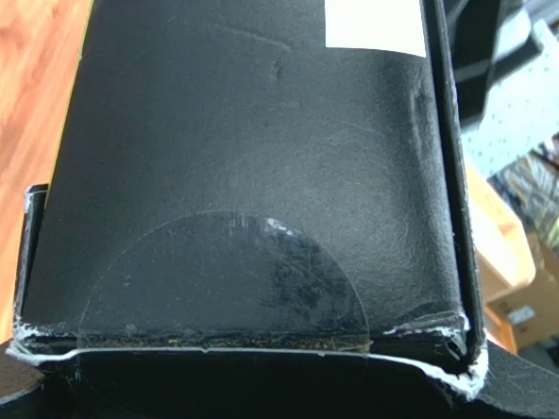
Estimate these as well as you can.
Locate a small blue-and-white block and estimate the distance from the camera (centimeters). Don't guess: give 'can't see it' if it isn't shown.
can't see it

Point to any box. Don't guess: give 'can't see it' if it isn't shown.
(257,96)

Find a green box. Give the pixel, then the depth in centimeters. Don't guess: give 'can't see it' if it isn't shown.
can't see it

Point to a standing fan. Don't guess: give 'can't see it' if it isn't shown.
can't see it

